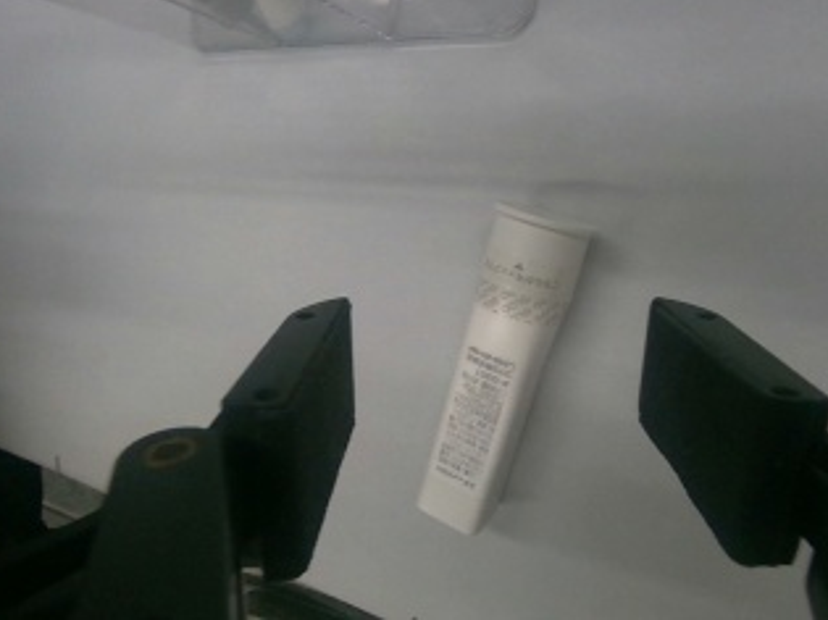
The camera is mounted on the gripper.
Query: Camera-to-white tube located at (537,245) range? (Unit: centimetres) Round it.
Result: 13
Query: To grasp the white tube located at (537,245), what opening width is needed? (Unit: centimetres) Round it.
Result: 2
